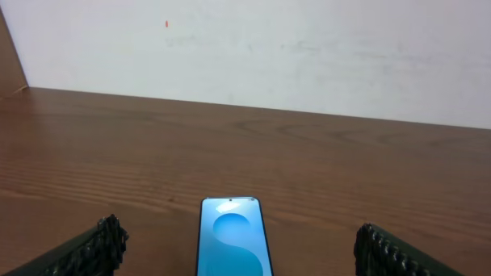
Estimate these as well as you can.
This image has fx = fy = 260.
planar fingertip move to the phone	Left: 0.01 metres / down: 0.15 metres.
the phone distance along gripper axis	0.11 metres.
